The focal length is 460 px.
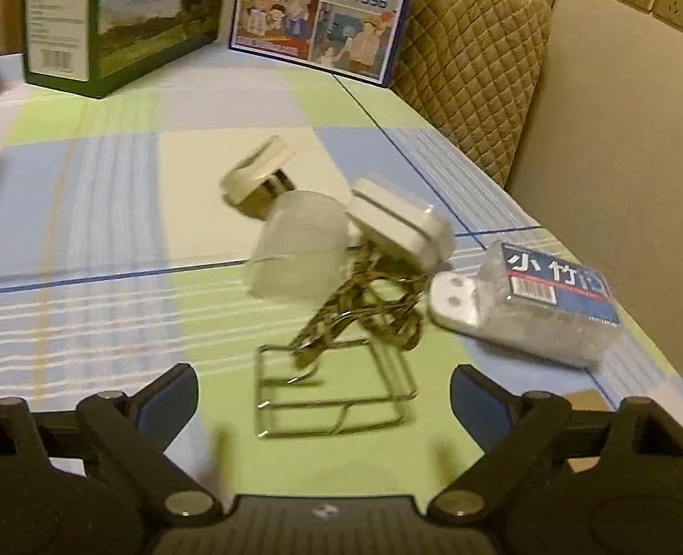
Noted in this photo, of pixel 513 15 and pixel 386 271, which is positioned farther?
pixel 513 15

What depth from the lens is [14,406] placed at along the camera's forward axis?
7.7 centimetres

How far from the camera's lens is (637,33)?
614mm

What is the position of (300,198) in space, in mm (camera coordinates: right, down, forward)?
(-25, -49, 282)

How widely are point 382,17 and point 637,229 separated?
578 millimetres

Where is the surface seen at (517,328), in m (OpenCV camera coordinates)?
(0.094, 0.028, 0.235)

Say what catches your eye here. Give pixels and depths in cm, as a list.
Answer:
- checked tablecloth (90, 236): 25.6 cm

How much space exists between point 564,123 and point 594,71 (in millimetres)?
128

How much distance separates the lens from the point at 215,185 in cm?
32.0

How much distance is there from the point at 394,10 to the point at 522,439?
20.94 inches

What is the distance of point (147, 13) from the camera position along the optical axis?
402 mm

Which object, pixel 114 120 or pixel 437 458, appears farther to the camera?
pixel 114 120

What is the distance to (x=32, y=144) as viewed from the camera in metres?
0.313

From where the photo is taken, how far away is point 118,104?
1.270ft

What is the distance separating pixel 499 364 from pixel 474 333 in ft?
0.076

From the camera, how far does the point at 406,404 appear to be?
21.9cm

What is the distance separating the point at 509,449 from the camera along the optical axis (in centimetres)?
7.6

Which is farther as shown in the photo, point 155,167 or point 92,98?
point 92,98
